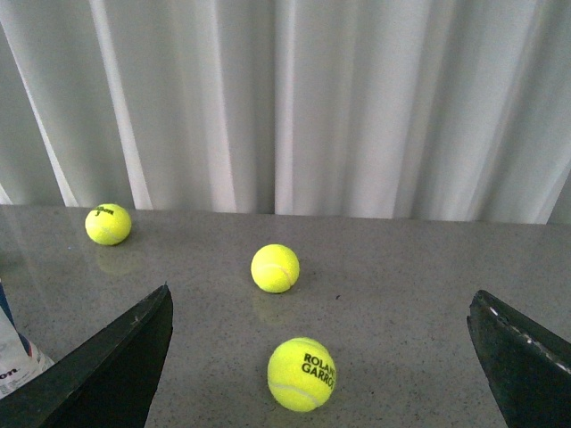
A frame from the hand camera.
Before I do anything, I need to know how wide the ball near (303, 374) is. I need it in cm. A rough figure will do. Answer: 7 centimeters.
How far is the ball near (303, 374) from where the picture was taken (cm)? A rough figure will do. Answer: 33 centimeters.
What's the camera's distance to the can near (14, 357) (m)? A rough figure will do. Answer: 0.30 meters.
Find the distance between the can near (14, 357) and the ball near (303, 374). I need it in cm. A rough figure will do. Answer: 25 centimeters.
